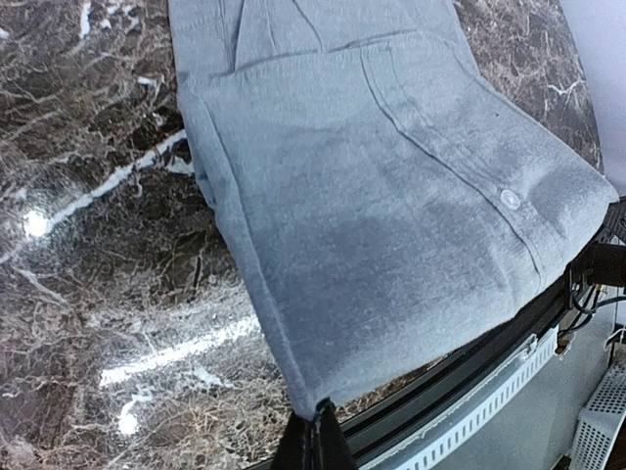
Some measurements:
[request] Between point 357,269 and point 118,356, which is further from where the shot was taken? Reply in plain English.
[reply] Between point 357,269 and point 118,356, the one that lies farther from the camera is point 118,356.
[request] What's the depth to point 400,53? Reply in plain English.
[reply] The photo places point 400,53 at a depth of 0.213 m.
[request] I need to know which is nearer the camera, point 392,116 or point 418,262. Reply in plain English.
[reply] Of the two, point 392,116 and point 418,262, the one nearest the camera is point 418,262.
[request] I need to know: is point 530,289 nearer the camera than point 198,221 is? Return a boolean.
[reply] true
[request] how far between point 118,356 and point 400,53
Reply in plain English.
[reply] Measured point to point, point 118,356 and point 400,53 are 0.272 m apart.
